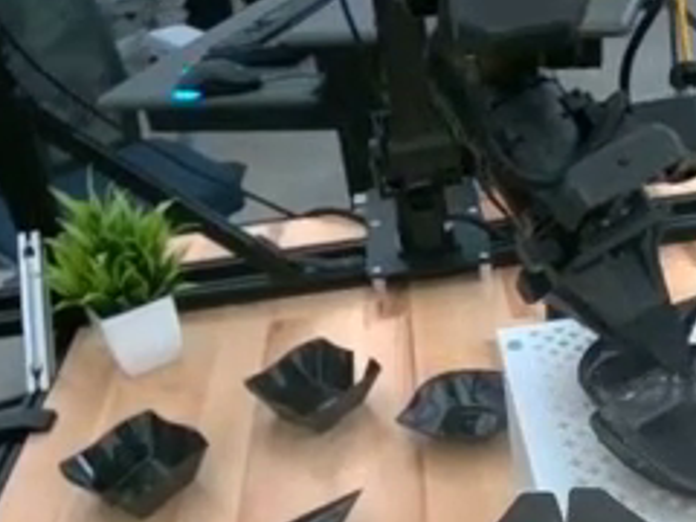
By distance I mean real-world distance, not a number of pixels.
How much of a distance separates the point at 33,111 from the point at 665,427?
2.131 ft

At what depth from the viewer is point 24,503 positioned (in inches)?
29.19

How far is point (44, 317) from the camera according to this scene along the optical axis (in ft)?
2.96

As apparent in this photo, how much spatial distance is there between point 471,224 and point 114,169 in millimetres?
345

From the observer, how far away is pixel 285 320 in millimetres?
923

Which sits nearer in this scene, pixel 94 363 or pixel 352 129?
pixel 94 363

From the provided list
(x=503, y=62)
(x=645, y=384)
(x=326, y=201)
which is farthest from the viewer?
(x=326, y=201)

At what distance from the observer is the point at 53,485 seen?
0.76 meters

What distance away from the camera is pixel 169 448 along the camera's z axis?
72.2 centimetres

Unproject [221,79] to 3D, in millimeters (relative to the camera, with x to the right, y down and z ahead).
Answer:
(-171, -252, 1406)

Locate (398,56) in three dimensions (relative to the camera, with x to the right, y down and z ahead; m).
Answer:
(0.047, -0.175, 0.845)

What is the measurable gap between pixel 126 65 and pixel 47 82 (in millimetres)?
1444

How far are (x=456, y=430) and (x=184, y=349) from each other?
0.32m

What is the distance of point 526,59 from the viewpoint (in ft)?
1.47

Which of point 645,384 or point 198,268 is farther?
point 198,268

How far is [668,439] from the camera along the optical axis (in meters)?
0.43

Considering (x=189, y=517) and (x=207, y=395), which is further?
(x=207, y=395)

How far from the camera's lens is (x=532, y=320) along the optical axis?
84.5 centimetres

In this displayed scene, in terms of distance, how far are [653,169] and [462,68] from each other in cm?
11.6

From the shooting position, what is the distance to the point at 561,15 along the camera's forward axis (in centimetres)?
40.5

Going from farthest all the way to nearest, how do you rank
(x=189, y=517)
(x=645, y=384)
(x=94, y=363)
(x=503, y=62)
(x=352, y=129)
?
1. (x=352, y=129)
2. (x=94, y=363)
3. (x=189, y=517)
4. (x=645, y=384)
5. (x=503, y=62)

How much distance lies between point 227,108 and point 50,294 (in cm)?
51.6

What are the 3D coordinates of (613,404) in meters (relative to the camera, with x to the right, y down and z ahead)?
(0.137, 0.074, 0.469)
